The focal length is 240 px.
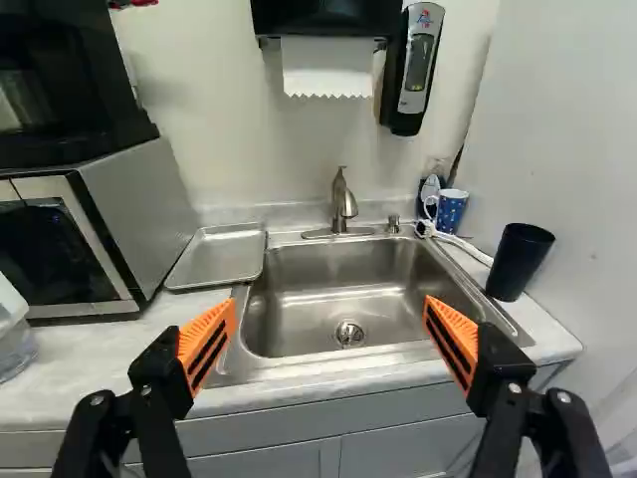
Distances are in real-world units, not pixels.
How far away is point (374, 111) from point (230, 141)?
0.457 m

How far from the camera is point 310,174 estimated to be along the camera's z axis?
820 millimetres

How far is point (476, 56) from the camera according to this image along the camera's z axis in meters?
0.689

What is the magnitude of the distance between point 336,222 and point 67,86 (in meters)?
0.660

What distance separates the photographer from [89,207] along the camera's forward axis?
1.254 ft

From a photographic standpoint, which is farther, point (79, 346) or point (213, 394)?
point (79, 346)

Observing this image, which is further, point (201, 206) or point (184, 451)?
point (201, 206)

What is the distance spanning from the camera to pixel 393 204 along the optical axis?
89.7cm

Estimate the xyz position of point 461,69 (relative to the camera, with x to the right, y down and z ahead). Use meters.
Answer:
(0.401, -0.538, 0.705)

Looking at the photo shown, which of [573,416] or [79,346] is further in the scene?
[79,346]

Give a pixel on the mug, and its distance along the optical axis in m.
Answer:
(450,212), 0.765 m

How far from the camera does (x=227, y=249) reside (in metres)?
0.750

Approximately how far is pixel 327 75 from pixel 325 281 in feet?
1.959

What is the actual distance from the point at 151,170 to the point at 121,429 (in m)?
0.631

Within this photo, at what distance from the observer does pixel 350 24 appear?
0.469 m

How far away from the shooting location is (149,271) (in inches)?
20.97

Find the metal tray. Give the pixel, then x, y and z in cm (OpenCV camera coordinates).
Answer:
(218, 257), at (-32.8, 2.8, 71.1)

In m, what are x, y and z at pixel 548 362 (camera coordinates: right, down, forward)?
(0.433, 0.225, 0.455)

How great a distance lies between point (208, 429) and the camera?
41.3cm
